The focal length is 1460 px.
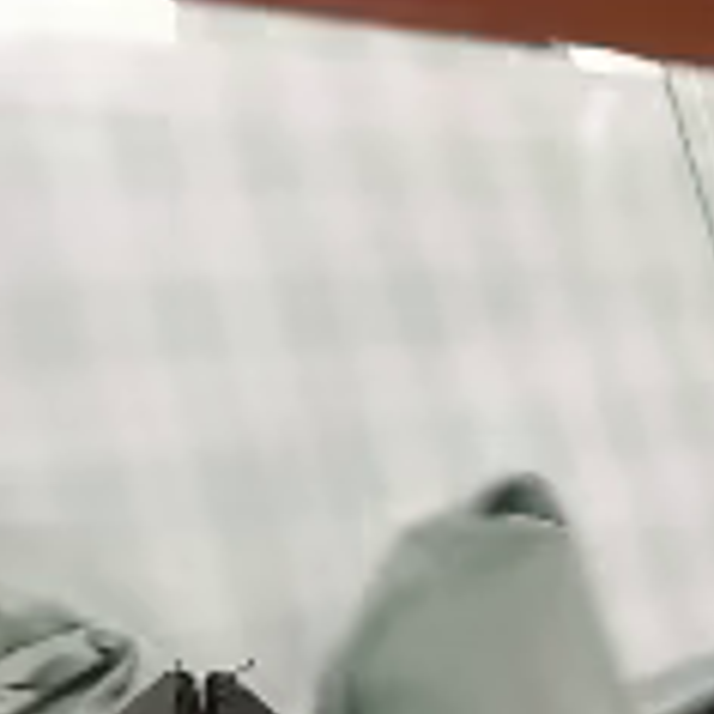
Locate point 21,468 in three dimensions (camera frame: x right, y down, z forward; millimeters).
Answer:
(-131, 43, 559)

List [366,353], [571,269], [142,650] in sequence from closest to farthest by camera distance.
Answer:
[142,650] < [366,353] < [571,269]

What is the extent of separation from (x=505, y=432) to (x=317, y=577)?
16.6 centimetres

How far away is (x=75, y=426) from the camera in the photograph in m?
0.583

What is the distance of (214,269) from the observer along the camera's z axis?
66.3cm

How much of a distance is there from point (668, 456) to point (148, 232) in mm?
373

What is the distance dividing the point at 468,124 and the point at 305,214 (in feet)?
0.508

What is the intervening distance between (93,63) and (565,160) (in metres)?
0.336

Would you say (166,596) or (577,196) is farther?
(577,196)

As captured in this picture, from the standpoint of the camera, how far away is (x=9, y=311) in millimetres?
579

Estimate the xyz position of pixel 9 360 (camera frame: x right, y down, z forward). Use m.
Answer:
(-0.138, 0.001, 0.571)

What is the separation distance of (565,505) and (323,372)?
0.175 meters

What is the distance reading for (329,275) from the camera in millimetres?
715

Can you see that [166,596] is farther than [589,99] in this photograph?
No

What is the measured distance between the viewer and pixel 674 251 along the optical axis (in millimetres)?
940

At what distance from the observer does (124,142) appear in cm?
64.8

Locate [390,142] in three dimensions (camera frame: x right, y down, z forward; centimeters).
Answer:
(1.7, -11.1, 77.8)

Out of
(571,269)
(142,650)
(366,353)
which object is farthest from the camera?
(571,269)

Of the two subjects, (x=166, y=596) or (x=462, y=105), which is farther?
(x=462, y=105)

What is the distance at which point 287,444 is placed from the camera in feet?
2.174

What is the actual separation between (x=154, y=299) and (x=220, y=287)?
40 millimetres

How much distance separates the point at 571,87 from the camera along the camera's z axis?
0.915 m

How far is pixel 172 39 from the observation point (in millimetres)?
689
